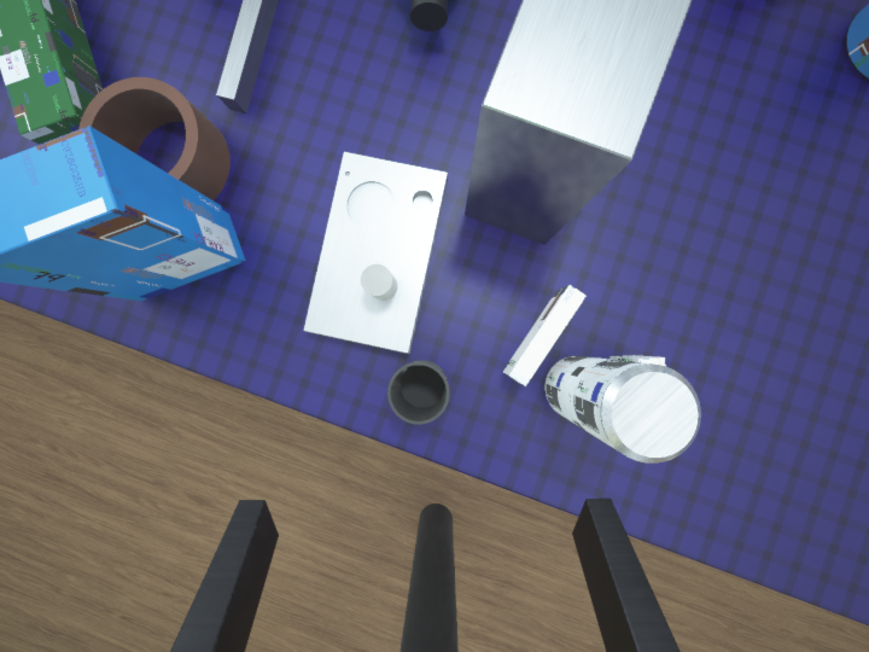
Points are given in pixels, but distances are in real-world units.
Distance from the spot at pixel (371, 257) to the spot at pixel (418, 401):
13 cm
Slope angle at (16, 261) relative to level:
90 deg
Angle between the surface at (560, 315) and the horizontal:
1 deg
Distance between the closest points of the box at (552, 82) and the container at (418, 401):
13 cm
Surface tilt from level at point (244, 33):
0 deg
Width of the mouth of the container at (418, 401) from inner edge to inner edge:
4 cm
